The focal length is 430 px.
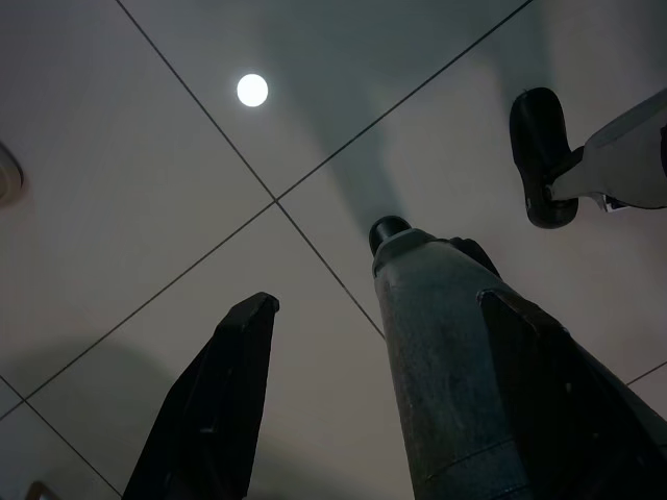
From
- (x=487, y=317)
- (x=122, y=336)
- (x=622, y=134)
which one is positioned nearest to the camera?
(x=487, y=317)

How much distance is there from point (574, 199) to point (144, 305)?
63.9cm

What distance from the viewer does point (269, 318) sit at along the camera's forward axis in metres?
0.11

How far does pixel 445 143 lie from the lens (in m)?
0.59

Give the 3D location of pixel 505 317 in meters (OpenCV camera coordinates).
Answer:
(0.037, 0.015, 0.095)

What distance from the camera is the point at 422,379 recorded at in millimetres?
132

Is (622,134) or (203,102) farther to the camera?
(203,102)

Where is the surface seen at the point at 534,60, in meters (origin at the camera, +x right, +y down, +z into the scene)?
(0.260, -0.249, 0.563)

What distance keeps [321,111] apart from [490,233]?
0.30 metres

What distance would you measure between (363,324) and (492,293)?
1.847 feet

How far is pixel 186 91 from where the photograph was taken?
0.57m

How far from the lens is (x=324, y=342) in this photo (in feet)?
2.19

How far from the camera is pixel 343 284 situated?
0.64m

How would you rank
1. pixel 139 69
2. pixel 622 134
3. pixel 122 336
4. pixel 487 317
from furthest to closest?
pixel 122 336, pixel 139 69, pixel 622 134, pixel 487 317

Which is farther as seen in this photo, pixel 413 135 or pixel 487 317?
pixel 413 135

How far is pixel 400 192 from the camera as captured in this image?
0.61 metres

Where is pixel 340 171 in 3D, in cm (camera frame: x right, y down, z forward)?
(0.3, -10.9, 60.0)

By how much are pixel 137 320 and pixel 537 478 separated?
2.249ft

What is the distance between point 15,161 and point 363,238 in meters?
0.50

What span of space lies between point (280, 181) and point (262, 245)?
3.86 inches

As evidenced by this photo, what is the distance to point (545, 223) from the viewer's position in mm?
593

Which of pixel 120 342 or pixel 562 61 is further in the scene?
pixel 120 342

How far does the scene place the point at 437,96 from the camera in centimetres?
57.4
